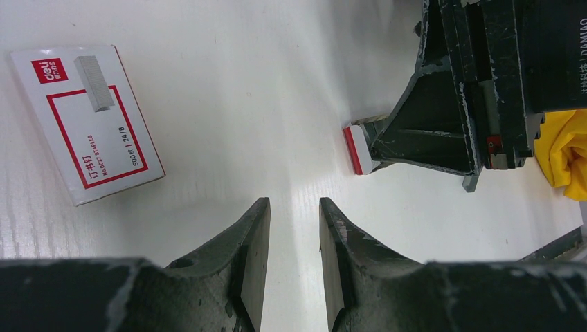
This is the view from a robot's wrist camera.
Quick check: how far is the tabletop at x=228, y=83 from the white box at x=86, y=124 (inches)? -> 3.2 inches.
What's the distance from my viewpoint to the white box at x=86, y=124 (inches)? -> 5.2 inches.
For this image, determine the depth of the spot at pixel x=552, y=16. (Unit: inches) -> 4.7 inches.
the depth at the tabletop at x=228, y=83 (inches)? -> 7.3 inches.
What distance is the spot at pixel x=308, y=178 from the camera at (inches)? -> 8.3 inches.
